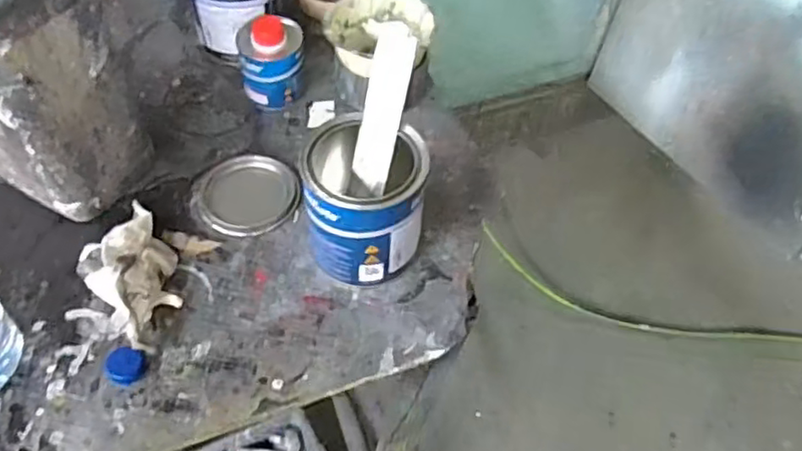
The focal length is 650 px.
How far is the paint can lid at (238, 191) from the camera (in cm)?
68.6
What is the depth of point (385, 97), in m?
0.58
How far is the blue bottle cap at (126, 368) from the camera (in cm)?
55.6
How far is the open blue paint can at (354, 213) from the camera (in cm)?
60.1
